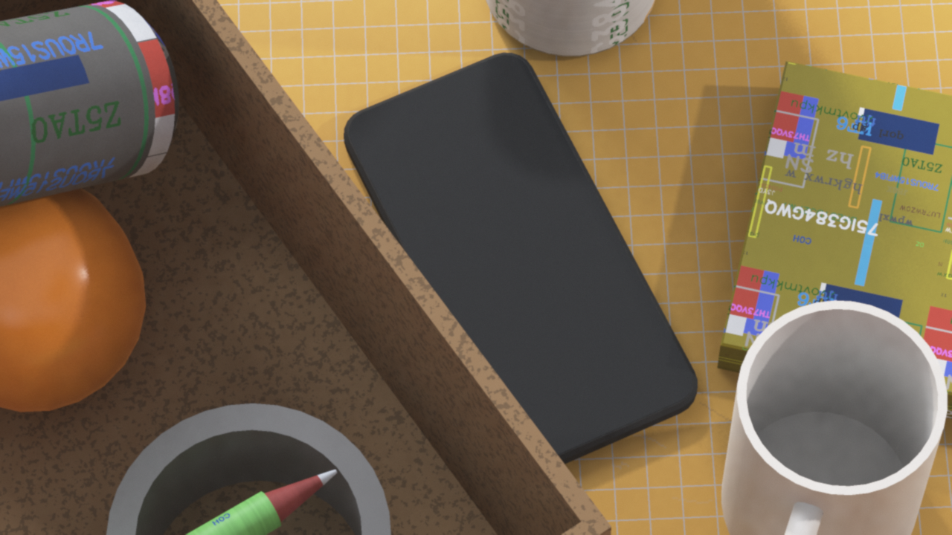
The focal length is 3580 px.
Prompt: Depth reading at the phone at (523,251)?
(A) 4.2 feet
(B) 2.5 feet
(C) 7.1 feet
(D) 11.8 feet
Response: A

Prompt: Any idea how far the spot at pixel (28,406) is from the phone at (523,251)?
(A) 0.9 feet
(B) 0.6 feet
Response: B

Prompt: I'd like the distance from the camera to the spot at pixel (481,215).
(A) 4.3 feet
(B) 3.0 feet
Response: A

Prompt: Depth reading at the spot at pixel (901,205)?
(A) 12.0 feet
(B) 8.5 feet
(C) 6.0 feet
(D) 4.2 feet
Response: D

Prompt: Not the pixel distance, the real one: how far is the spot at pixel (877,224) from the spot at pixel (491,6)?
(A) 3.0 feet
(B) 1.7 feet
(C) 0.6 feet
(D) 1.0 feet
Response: C

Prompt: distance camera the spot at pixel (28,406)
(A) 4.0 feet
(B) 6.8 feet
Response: A

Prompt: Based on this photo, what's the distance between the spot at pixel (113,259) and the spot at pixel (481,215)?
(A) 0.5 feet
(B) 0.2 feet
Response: A

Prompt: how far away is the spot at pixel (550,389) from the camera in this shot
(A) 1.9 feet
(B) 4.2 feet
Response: B

